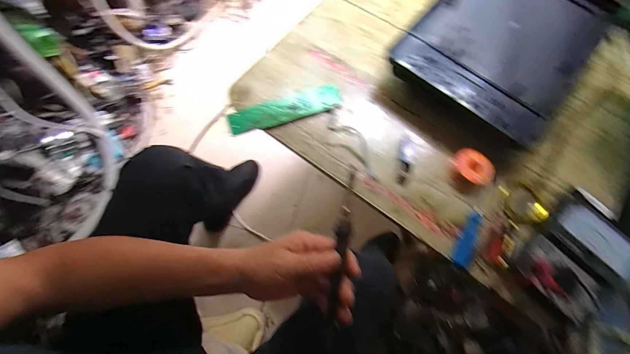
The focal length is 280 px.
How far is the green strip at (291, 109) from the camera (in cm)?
50.3
